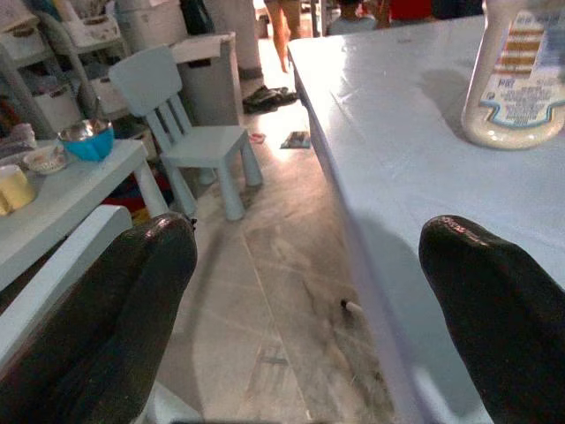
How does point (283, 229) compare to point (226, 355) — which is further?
point (283, 229)

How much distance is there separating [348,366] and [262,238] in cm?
52.5

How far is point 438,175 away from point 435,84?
19.9cm

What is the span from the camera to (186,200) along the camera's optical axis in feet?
4.524

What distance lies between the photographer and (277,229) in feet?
4.221

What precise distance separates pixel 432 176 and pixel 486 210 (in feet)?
0.147

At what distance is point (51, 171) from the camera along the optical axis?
90.9 centimetres

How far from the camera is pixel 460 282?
8.2 centimetres

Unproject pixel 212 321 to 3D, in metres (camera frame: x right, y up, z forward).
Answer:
(-0.206, -0.309, 1.011)

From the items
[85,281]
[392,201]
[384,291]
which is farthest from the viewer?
[392,201]

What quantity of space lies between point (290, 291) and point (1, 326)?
31.50 inches

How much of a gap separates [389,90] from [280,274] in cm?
80.8

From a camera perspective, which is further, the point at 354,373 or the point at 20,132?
the point at 20,132

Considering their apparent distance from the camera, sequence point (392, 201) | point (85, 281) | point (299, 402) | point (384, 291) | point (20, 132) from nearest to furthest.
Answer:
point (85, 281) → point (384, 291) → point (392, 201) → point (299, 402) → point (20, 132)

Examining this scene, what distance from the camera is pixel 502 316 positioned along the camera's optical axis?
0.068m

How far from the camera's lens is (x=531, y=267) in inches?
2.71

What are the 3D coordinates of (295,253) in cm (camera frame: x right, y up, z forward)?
(3.2, -13.5, 118.4)

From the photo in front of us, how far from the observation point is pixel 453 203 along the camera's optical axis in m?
0.209

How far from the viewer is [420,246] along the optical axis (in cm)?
10.4

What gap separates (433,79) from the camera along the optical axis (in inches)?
15.84

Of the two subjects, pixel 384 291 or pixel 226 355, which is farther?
pixel 226 355

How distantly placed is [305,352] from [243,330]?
182 millimetres

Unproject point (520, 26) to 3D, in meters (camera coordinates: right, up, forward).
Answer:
(0.135, 0.107, 0.205)
